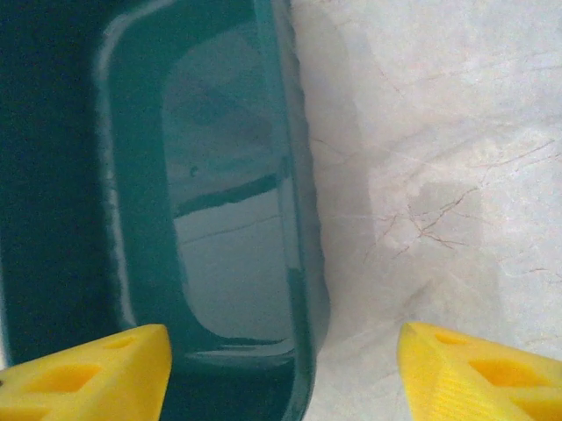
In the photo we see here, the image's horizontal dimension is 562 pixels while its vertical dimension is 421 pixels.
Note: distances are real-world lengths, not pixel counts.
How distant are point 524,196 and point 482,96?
0.145 ft

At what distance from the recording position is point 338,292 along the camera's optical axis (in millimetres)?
167

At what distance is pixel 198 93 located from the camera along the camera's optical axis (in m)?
0.197

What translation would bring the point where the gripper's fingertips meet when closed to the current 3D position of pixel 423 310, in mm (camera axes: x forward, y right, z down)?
(59, 63, 9)

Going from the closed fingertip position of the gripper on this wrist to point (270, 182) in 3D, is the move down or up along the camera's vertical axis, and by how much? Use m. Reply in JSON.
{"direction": "up", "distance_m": 0.050}

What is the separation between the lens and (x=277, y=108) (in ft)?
0.357

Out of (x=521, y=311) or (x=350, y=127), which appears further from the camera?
(x=350, y=127)

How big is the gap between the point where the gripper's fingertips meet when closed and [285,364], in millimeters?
92

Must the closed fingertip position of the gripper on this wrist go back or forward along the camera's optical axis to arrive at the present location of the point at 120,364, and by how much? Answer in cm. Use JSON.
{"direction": "back", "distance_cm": 2.4}

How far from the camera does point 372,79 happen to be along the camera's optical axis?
160 millimetres

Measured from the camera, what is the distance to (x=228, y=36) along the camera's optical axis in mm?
190

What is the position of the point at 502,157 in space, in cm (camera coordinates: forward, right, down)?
(13.9, 9.2, -2.2)

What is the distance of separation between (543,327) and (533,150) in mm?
69

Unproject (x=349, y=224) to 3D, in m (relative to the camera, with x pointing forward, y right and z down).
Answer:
(0.165, 0.035, 0.006)

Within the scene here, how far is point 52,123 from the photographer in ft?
0.671

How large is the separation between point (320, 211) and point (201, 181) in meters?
0.072

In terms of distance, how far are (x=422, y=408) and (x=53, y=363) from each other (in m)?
0.081

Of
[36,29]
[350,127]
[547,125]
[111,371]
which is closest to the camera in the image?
[111,371]

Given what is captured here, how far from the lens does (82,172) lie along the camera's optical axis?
218 mm

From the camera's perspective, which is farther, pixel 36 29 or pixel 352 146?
pixel 36 29

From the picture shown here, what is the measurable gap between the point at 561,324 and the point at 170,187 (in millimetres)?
197

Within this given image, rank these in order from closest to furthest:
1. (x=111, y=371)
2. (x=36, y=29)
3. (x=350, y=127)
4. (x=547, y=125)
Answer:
1. (x=111, y=371)
2. (x=547, y=125)
3. (x=350, y=127)
4. (x=36, y=29)

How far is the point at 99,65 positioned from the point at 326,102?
0.513 ft

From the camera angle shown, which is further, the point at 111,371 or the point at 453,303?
the point at 453,303

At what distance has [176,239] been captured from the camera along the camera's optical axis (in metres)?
0.205

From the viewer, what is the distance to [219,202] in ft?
0.634

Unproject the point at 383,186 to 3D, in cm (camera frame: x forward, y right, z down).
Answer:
(15.8, 4.9, -1.2)
